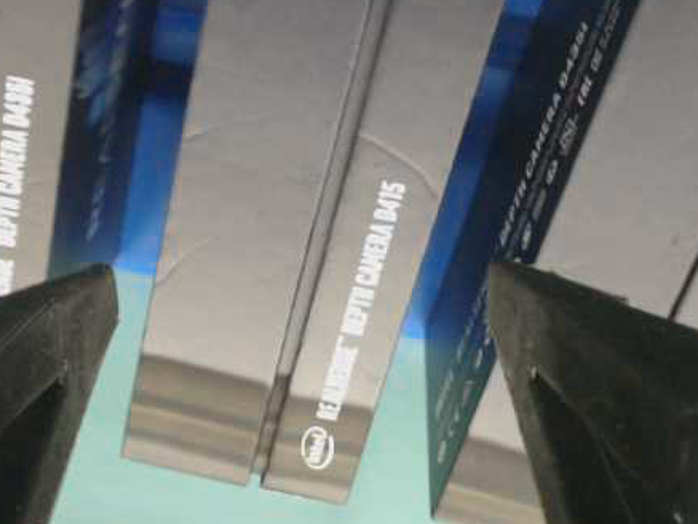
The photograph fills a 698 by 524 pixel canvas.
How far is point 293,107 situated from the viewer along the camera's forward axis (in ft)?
0.662

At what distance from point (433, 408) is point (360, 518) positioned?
10.9 cm

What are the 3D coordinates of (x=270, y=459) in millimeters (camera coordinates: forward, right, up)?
(239, -18, -45)

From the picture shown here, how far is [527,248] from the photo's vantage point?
0.222 m

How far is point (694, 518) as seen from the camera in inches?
3.75

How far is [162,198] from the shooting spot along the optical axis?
308 mm

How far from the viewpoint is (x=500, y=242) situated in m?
0.248

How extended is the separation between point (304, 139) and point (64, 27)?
5.1 centimetres

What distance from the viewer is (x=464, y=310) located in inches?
10.62

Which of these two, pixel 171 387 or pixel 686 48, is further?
pixel 171 387

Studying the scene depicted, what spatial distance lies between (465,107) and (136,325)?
0.532 feet

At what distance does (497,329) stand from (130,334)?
19.2cm

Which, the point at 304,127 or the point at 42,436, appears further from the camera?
the point at 304,127

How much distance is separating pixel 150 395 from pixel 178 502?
5.77 inches

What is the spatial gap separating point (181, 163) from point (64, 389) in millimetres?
82

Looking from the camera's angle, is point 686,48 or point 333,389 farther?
point 333,389

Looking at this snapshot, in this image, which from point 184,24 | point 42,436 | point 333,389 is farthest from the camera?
point 184,24

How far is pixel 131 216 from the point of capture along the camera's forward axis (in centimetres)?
30.8

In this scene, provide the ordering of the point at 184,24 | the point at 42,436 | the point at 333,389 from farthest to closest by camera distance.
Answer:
the point at 184,24 > the point at 333,389 > the point at 42,436

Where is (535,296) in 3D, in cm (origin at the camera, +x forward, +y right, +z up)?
(13.9, 2.5, -0.5)

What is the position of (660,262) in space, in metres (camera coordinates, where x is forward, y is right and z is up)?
(0.212, 0.063, 0.000)

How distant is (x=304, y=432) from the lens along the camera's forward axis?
234 mm

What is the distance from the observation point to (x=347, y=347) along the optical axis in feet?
0.737
